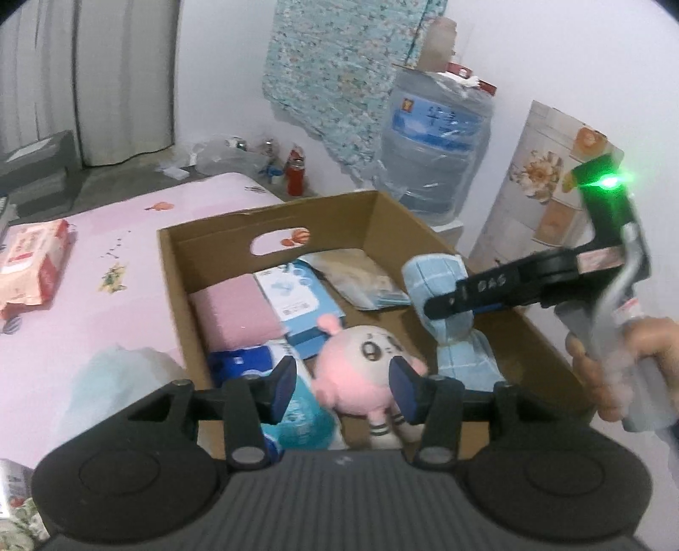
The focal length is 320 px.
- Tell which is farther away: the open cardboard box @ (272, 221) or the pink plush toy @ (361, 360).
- The open cardboard box.
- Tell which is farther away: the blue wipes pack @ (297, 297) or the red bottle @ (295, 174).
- The red bottle.
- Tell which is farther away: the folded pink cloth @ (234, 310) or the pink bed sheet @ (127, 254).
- The pink bed sheet.
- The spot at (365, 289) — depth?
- I'd say 368 millimetres.
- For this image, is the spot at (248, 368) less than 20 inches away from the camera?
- yes
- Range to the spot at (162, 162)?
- It's 1708 millimetres away.
